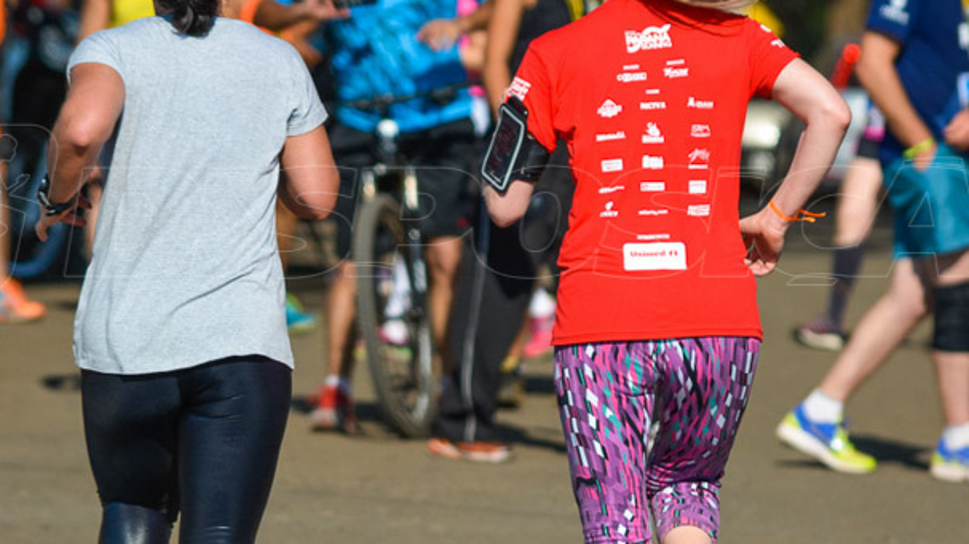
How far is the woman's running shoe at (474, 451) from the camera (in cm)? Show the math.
Edges: (427, 447), (511, 454)
True size across the view ≈ 29.3 cm
Size in pixels = √((511 - 427)² + (454 - 447)²) = 84 px
Focal length ≈ 4650 px
Depth = focal length · true size / size in pixels = 4650 · 29.3 / 84 = 1622.0 cm
